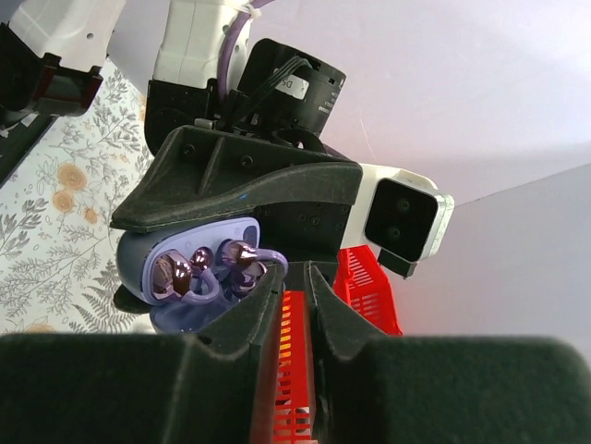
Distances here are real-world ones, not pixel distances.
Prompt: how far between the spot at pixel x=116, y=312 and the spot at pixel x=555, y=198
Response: about 945 millimetres

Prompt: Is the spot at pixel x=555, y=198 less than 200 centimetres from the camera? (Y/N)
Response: Y

